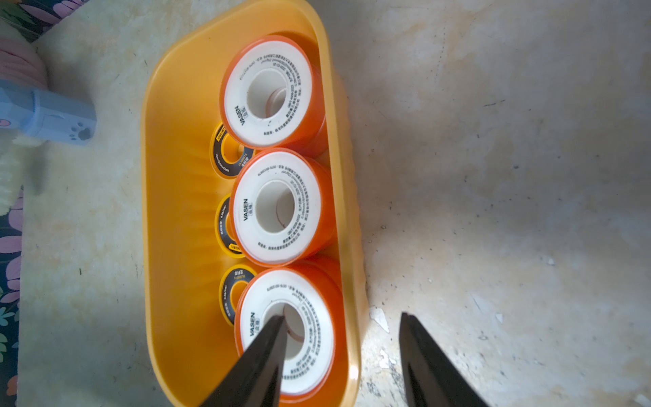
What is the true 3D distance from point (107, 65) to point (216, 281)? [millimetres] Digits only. 349
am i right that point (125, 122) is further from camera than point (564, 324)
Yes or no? Yes
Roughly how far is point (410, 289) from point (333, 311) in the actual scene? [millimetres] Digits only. 66
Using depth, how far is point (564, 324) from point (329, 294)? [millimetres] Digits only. 137
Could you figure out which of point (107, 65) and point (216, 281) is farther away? point (107, 65)
